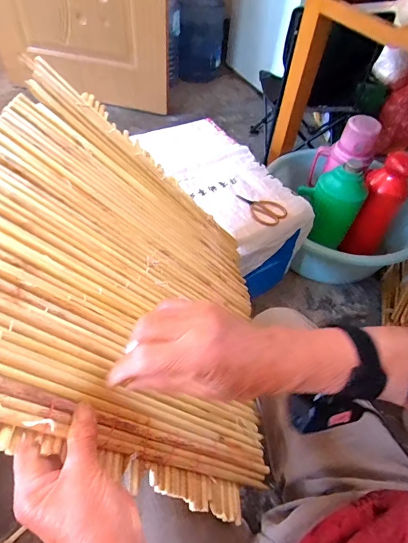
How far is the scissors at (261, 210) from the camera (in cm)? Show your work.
Edge pixels: (239, 199), (285, 209)
Actual size across the view ~ 11.0 cm
Size in the image = sqrt((285 - 239)**2 + (209 - 199)**2) = 47 px
Focal length ~ 360 px
Depth = focal length * actual size / size in the image = 360 * 11.0 / 47 = 84.3 cm
